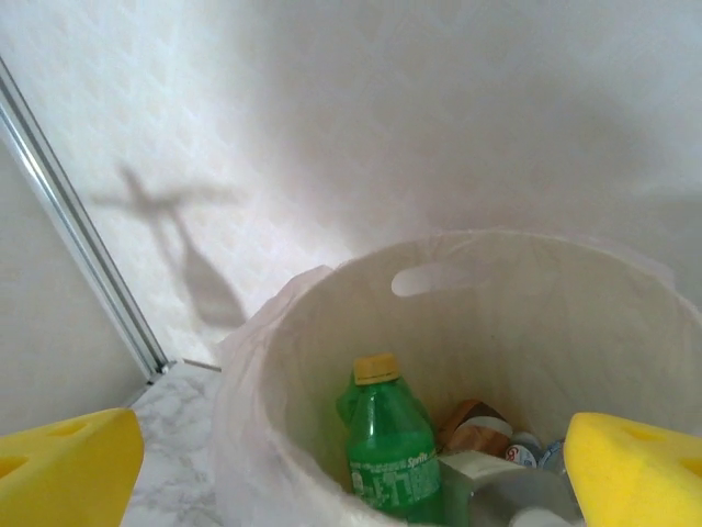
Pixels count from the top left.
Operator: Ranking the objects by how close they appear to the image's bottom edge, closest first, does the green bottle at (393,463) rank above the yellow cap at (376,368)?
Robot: yes
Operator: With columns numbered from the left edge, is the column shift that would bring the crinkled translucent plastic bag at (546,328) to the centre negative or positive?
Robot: negative
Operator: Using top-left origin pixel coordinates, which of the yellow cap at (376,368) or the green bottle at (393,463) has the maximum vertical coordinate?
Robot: the green bottle
